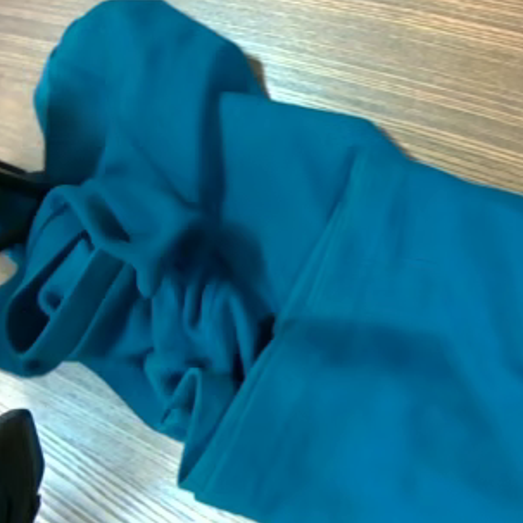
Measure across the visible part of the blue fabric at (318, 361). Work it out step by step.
True size ≈ 19.9 cm
Edge pixels: (248, 515), (410, 160)
Apparent size = √((410 − 248)² + (515 − 160)²) = 390 px
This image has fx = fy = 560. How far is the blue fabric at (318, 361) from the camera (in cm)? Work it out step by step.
Distance = focal length × true size ÷ apparent size = 560 × 19.9 ÷ 390 = 28.6 cm
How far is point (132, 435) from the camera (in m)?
0.360
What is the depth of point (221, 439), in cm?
27.5
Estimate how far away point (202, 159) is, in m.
0.324
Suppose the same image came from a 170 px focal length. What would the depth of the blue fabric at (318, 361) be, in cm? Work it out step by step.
Distance = focal length × true size ÷ apparent size = 170 × 19.9 ÷ 390 = 8.7 cm
